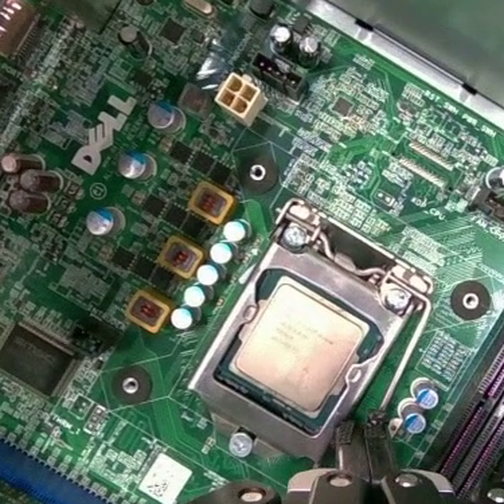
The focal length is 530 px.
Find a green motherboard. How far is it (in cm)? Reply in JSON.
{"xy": [367, 145], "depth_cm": 16.3}
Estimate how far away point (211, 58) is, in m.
0.161
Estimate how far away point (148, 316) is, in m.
0.154
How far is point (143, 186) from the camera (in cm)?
16.2
